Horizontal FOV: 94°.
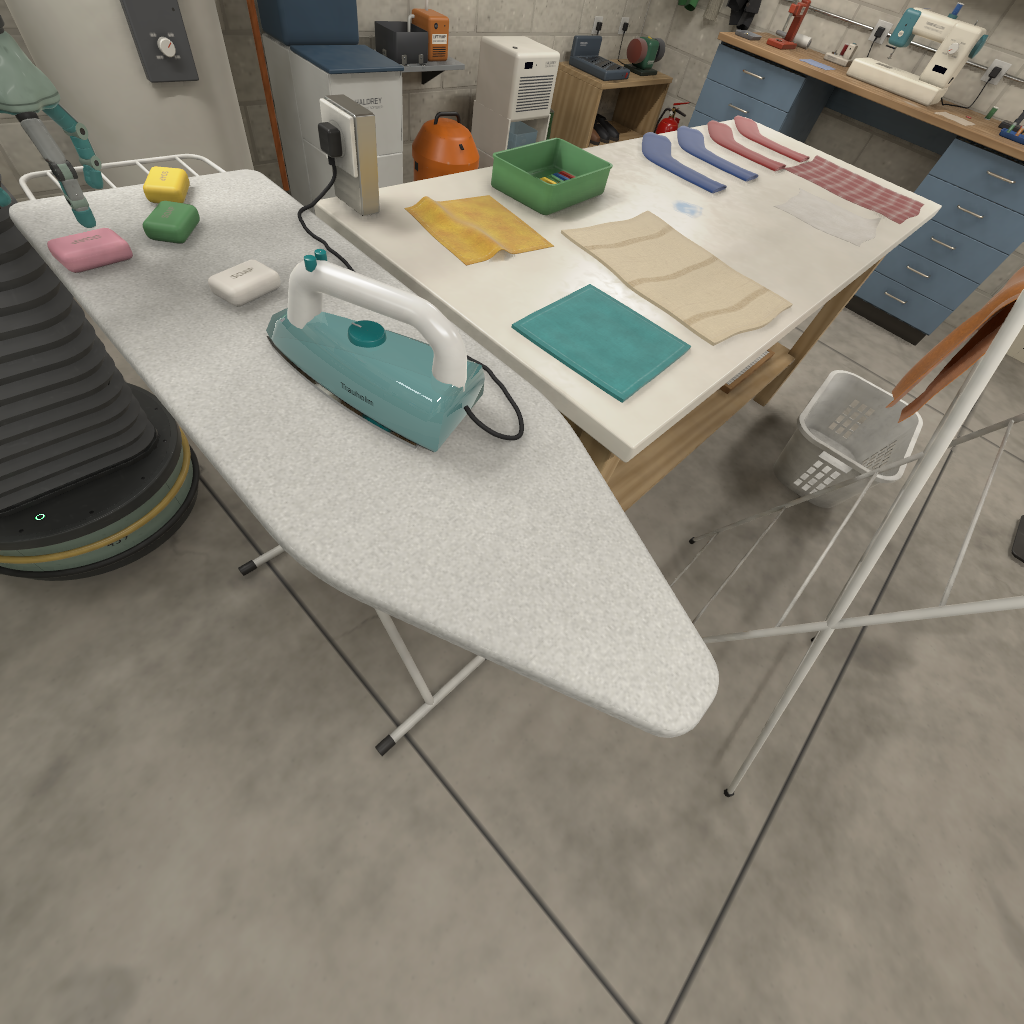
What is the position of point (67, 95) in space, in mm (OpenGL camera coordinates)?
(-1320, 1237, -1406)

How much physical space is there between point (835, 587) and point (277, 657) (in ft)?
5.898

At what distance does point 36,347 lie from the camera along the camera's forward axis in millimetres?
897

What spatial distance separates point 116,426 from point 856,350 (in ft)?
10.949

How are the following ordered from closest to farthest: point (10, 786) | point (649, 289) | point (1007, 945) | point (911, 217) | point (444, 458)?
point (444, 458) → point (649, 289) → point (10, 786) → point (1007, 945) → point (911, 217)

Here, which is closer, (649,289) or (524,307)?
(524,307)

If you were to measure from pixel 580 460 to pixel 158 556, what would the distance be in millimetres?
1310

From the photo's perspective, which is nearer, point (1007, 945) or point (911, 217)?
point (1007, 945)

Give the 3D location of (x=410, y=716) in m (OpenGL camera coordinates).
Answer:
(-0.252, -0.507, -1.174)

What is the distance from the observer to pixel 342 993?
0.896m

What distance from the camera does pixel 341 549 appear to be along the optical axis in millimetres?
456

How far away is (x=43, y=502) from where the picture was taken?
108.9cm

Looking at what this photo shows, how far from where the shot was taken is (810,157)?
5.298ft

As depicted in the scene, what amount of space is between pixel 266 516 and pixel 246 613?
3.177ft

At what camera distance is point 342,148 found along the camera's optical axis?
793mm

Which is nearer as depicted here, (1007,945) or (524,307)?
(524,307)

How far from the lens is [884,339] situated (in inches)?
110.26

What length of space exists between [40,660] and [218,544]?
447mm

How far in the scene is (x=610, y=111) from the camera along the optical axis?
145.61 inches

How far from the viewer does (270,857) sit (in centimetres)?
99.1

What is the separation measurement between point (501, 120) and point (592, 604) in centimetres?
304.2

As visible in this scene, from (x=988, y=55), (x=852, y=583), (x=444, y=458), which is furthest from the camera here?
(x=988, y=55)

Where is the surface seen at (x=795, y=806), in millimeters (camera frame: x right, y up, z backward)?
(733, -761, -1224)
